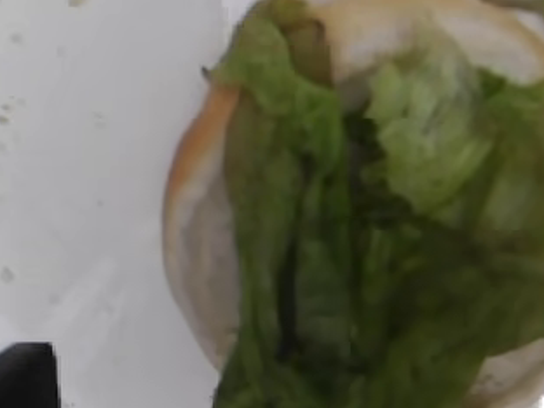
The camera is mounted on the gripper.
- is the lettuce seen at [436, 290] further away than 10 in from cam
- no
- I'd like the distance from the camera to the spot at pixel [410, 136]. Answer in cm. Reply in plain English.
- The spot at pixel [410, 136] appears at a camera distance of 13.7 cm.
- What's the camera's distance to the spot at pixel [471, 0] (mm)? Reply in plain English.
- Measured from the camera, the spot at pixel [471, 0] is 145 mm away.
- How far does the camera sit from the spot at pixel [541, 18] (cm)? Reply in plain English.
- The camera is separated from the spot at pixel [541, 18] by 15.0 cm.
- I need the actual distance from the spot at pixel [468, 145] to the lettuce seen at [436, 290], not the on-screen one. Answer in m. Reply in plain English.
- The 3D distance between the spot at pixel [468, 145] and the lettuce seen at [436, 290] comes to 0.025 m.
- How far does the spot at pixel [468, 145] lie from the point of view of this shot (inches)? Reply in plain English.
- The camera sees the spot at pixel [468, 145] at a depth of 5.4 in.
